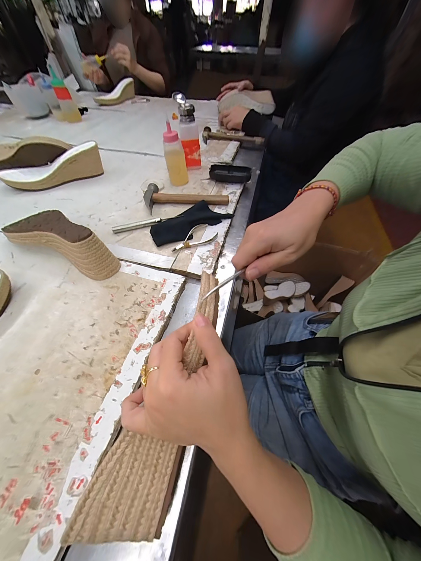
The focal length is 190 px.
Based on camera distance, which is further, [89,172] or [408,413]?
[89,172]

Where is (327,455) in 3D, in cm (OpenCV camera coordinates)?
(17.6, 26.5, 28.1)

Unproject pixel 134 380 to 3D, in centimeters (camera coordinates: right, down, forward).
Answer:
(-9.4, 12.3, 22.9)

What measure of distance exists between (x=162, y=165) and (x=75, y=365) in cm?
56.0

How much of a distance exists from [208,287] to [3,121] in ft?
4.150

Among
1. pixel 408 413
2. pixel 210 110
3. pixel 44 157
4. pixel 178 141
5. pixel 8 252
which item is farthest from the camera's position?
pixel 210 110

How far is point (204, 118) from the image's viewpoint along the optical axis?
859 mm

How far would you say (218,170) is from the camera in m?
0.519

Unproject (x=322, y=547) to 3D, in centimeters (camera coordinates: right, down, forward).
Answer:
(8.6, 20.6, 14.3)

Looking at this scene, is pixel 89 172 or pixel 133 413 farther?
pixel 89 172

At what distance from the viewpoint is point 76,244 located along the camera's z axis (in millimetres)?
280

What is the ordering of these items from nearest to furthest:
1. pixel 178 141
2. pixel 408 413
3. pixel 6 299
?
1. pixel 408 413
2. pixel 6 299
3. pixel 178 141

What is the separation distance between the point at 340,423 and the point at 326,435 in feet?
0.108

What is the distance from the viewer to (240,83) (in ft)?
2.543

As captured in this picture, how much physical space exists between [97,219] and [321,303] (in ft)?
3.641

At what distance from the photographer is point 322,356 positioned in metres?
0.292

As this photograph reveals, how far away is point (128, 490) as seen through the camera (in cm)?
15.5

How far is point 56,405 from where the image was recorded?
21.0 cm

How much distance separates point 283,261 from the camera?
0.699 feet

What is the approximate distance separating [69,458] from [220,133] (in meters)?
0.933

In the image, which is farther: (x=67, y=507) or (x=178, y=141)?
(x=178, y=141)

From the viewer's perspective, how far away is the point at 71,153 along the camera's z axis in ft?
1.594

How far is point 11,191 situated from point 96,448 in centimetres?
63.3
